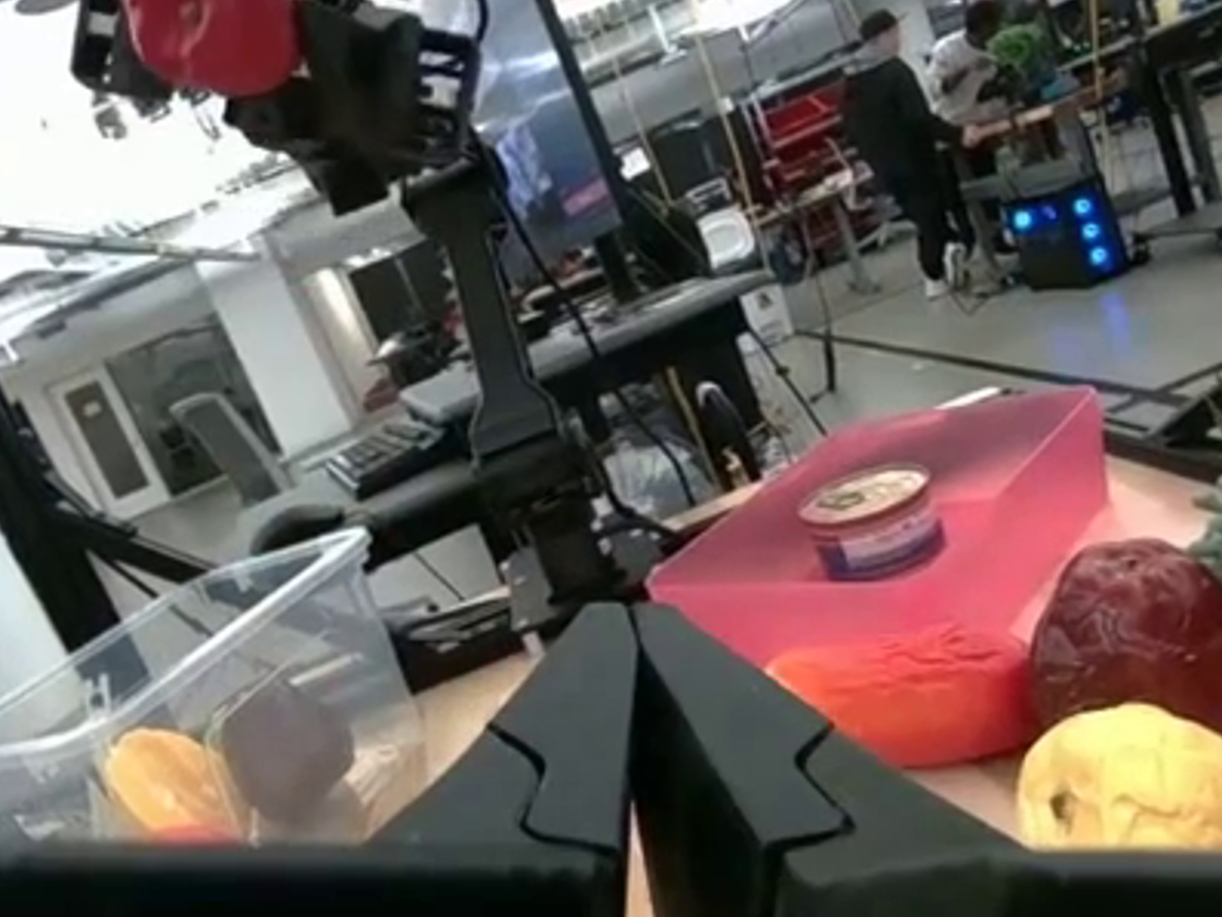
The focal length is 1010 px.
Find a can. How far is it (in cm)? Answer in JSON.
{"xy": [872, 518], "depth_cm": 61.2}
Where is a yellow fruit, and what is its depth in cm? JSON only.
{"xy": [1137, 780], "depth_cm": 29.3}
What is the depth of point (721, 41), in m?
4.715
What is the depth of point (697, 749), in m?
0.076
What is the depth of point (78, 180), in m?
4.377
